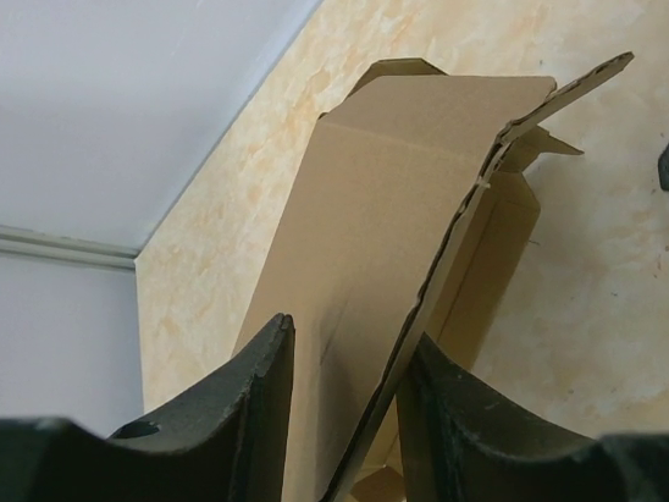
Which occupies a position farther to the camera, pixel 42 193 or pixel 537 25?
pixel 42 193

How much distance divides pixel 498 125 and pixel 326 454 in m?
0.09

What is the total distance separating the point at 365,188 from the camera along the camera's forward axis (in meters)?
0.16

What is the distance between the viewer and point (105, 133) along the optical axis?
0.65 meters

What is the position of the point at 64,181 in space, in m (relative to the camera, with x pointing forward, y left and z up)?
(0.698, 0.355, 0.091)

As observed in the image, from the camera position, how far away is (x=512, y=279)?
1.012ft

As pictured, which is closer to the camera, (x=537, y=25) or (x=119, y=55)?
(x=537, y=25)

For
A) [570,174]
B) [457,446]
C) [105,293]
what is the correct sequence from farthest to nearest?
[105,293], [570,174], [457,446]

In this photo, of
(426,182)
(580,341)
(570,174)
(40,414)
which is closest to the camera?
(426,182)

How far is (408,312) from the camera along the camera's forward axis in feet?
0.40

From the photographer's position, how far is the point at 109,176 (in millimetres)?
706

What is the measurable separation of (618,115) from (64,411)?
71.2 cm

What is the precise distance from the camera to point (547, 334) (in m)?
0.29

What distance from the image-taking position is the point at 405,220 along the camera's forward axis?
0.450 ft

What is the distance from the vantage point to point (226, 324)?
56.7cm

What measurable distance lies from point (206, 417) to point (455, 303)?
27.2cm

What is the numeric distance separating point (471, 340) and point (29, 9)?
50.1 cm

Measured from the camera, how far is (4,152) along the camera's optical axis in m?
0.64

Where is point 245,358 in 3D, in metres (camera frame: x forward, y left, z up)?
(0.110, 0.018, -0.022)

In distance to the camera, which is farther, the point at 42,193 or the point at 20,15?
the point at 42,193

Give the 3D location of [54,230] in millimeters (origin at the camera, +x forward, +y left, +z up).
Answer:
(775, 410, 30)

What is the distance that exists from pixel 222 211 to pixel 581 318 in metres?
0.44

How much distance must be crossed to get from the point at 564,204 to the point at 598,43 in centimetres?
9.2
